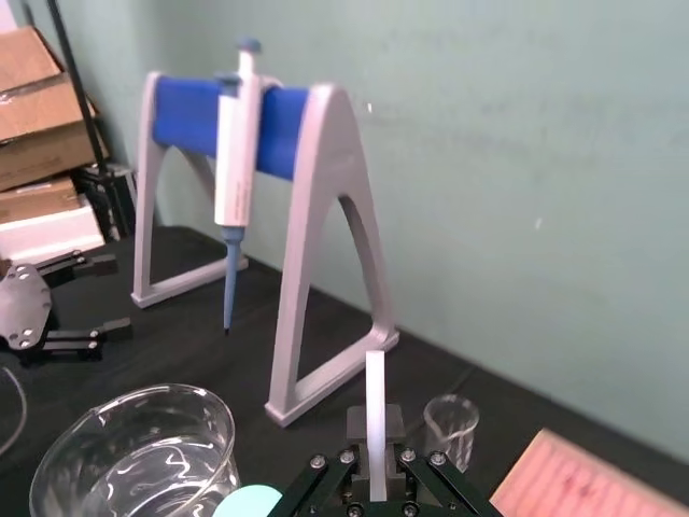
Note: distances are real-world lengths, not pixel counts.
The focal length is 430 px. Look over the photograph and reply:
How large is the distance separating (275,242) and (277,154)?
0.743 meters

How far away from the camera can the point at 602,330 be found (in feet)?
1.965

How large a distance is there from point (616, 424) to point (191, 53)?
1.167m

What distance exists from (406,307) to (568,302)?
0.313 meters

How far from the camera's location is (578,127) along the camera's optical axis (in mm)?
527

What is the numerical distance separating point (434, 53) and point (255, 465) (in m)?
0.583

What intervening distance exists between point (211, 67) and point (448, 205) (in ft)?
2.232

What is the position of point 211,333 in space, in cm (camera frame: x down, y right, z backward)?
(7.9, -16.0, -49.3)

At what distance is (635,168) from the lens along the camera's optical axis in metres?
0.502

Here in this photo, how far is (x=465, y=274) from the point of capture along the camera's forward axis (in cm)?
72.1

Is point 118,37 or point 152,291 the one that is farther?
point 118,37

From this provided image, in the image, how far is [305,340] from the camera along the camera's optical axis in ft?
1.579

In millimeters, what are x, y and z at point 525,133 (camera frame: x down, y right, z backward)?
(-180, 240, -572)

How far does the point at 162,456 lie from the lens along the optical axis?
0.259 m

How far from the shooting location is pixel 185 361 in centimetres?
45.2

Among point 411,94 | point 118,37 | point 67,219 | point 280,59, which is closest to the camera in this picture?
point 411,94

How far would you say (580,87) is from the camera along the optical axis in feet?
1.673

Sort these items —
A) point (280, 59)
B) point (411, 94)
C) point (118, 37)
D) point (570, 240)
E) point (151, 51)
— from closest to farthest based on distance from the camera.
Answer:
point (570, 240)
point (411, 94)
point (280, 59)
point (151, 51)
point (118, 37)

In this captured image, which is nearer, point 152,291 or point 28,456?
point 28,456

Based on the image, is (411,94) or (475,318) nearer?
(411,94)

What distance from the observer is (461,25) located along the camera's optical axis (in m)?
0.577

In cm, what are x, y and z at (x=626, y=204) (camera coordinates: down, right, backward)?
(-7.6, 34.4, -52.2)

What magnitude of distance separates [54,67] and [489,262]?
1561mm
